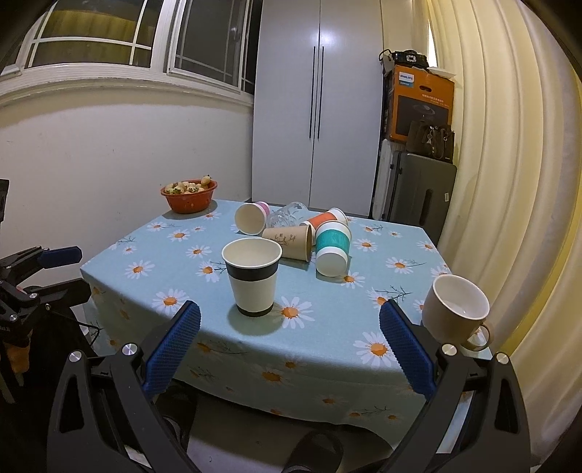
nearer the camera? the spot at x=255, y=317 or the spot at x=446, y=186
spot at x=255, y=317
What's the distance to the spot at x=262, y=427 from the camera position (mm)? No need to be exact.
444
Find the distance between the spot at x=164, y=92 and the spot at x=255, y=317. Answer in mm. No need to be exact.
1022
Quick sanity check: the spot at x=307, y=146 more than 1000 mm out from the camera? Reply YES or NO.
YES
Which is nearer in depth, the spot at x=313, y=338 or the spot at x=164, y=92?
spot at x=313, y=338
What distance separates the spot at x=261, y=349 from the camera (mm)? No need to be exact.
251
Using depth, how far is the spot at x=307, y=146 from the spot at x=261, y=349 (mm)? No need to be exact.
1651
